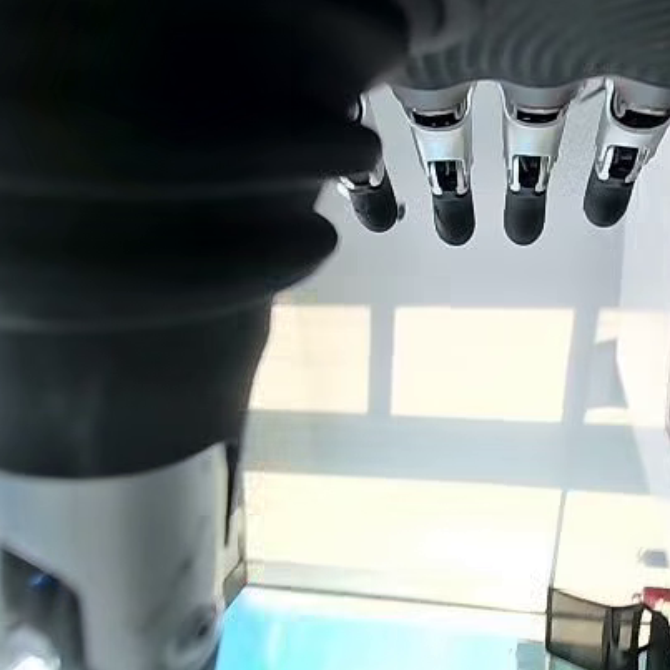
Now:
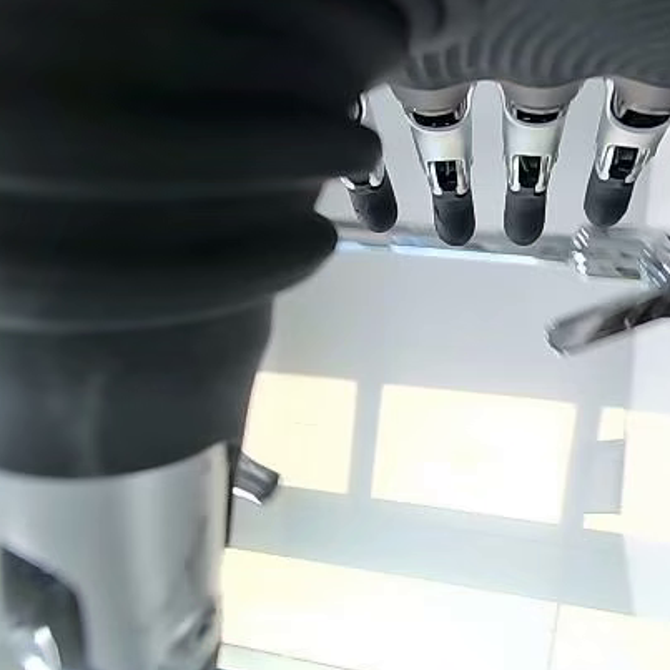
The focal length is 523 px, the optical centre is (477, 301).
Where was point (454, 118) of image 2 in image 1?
on the gripper
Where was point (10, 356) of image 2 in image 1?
on the gripper
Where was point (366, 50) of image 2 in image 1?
on the gripper
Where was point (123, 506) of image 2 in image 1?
on the gripper
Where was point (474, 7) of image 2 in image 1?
on the gripper
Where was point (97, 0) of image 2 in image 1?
on the gripper
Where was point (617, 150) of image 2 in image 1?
on the gripper
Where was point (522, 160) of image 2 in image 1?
on the gripper
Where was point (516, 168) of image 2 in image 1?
on the gripper
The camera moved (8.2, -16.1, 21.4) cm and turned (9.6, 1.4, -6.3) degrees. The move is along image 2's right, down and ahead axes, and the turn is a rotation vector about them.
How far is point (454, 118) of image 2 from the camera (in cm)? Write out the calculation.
Match in image 1: it moves with the camera, so can't triangulate
Depth by eye: about 13.3 cm
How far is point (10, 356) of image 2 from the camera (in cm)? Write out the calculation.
Match in image 1: it moves with the camera, so can't triangulate
Depth by eye: about 5.5 cm
